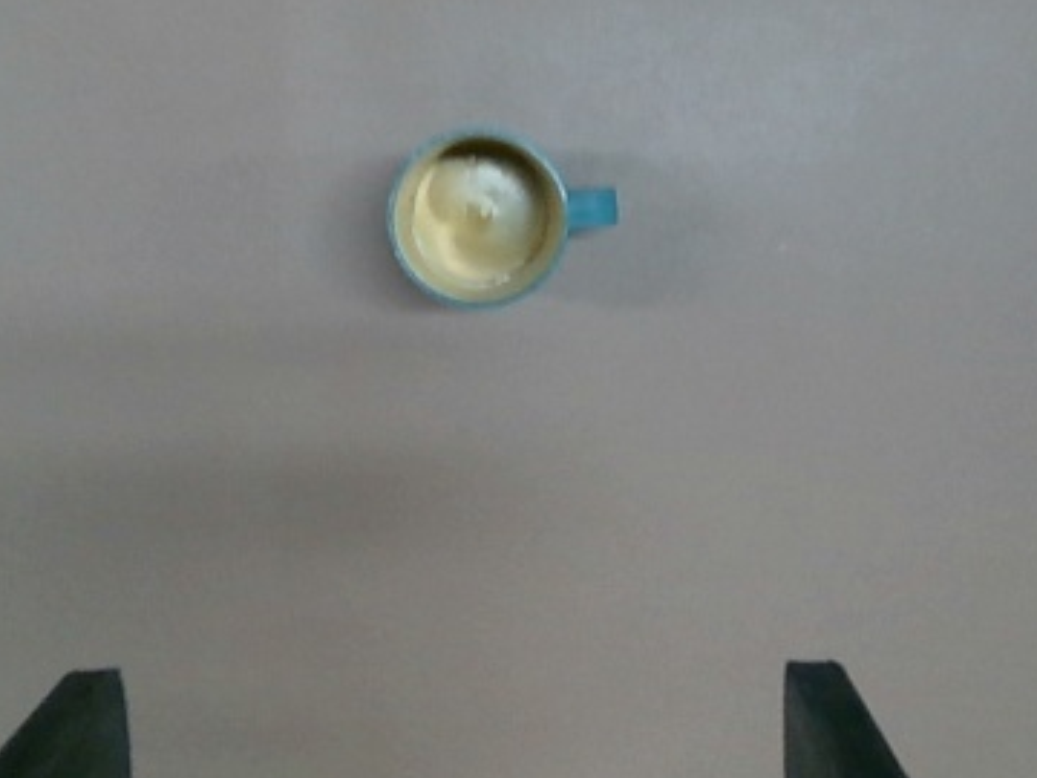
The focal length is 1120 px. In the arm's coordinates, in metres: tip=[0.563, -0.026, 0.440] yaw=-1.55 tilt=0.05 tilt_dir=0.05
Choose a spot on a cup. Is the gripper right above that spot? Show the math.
Cup: pixel (482, 211)
Spot straight below the gripper: (505, 333)
Gap right in the picture ≈ -0.011 m
Gap up in the picture ≈ 0.065 m
Picture right, in the arm's axes = (cos(yaw), sin(yaw)) = (cos(-1.55), sin(-1.55)) = (0.021, -1.000)
Picture up, in the arm's axes = (-sin(yaw), cos(yaw)) = (1.000, 0.021)
Move = gap right * picture right + gap up * picture up = -0.011 * (0.021, -1.000) + 0.065 * (1.000, 0.021) = (0.065, 0.012) m
Target = tip + move = (0.563, -0.026) + (0.065, 0.012) = (0.628, -0.014) m
Distance to move = sqrt(0.065^2 + 0.012^2) = 0.066 m
Lined up (within 0.02 m)? 0.066 >= 0.02, so no
